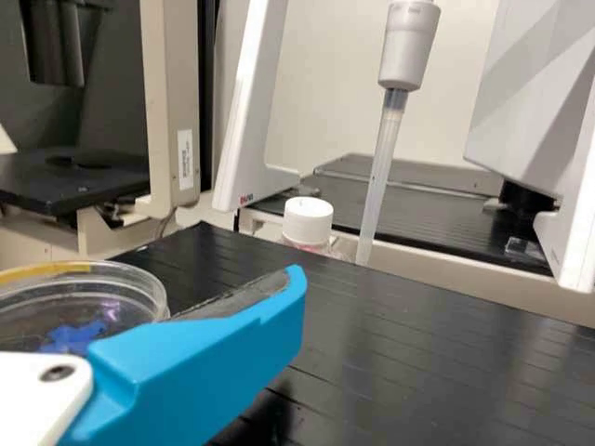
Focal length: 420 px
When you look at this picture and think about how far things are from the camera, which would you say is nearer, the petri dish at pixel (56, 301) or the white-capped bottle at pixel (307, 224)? petri dish
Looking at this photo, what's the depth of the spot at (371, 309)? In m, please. 0.243
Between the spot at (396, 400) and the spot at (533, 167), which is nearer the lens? spot at (396, 400)
